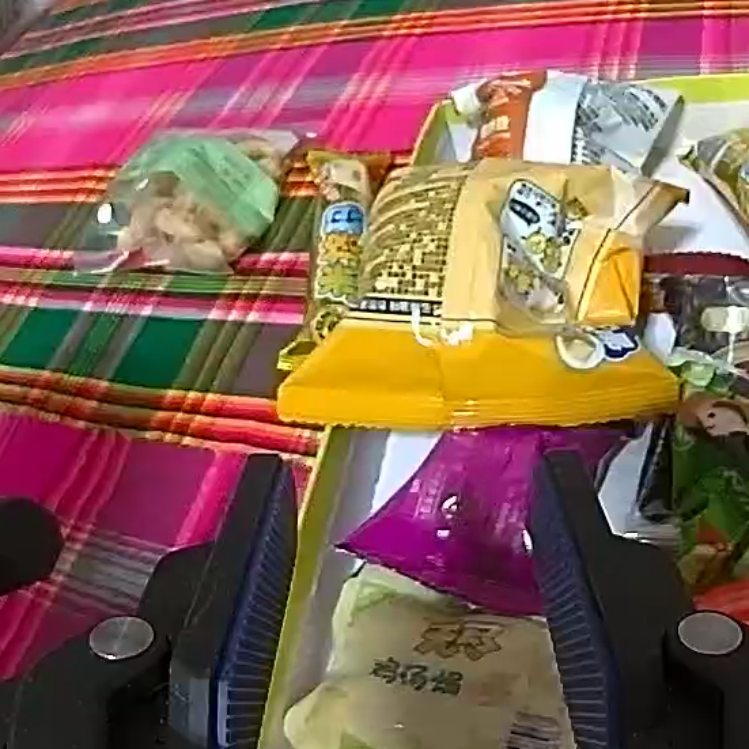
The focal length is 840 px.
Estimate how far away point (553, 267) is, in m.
0.231
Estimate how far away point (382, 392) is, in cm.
21.8
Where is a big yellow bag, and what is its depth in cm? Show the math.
Position in the image: (496, 275)
Edge pixels: (477, 426), (486, 162)
Apparent size = √((486 − 477)² + (426 − 162)²) = 264 px
Physical size ≈ 7.2 cm
Distance = focal length × physical size / apparent size = 840 × 7.2 / 264 = 22.9 cm
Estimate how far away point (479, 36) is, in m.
0.451
